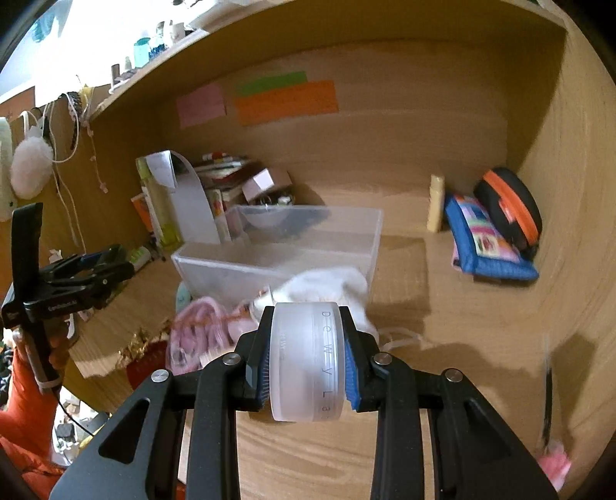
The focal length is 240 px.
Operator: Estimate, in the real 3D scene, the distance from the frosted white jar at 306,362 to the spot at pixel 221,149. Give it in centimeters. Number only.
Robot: 52.5
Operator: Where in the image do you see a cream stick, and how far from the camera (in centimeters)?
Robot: 437,208, 34.7 centimetres
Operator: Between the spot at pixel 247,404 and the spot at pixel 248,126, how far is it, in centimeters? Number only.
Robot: 49.5
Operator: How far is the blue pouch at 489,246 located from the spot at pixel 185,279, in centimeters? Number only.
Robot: 41.4
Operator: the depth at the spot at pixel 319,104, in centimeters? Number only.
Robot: 36.5
